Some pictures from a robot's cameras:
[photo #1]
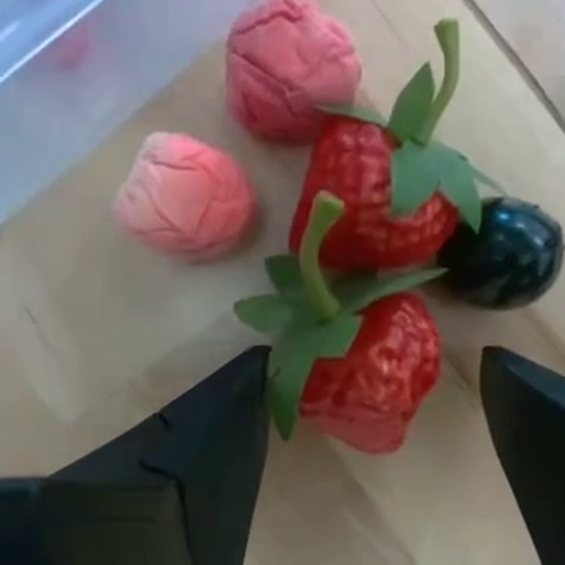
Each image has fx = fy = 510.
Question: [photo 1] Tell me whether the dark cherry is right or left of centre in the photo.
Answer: right

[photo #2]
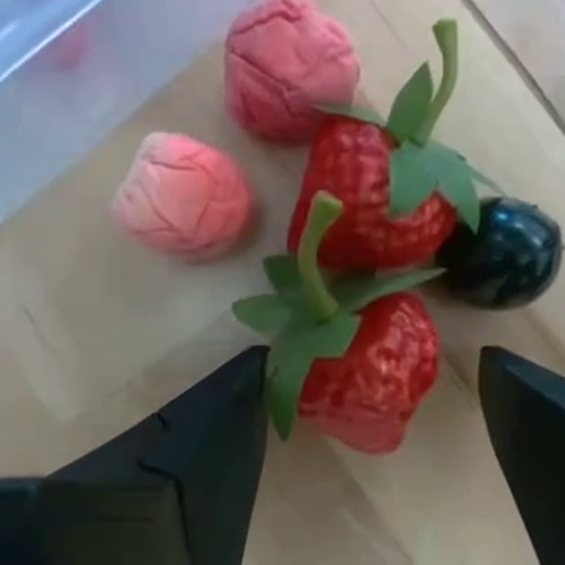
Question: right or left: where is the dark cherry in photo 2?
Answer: right

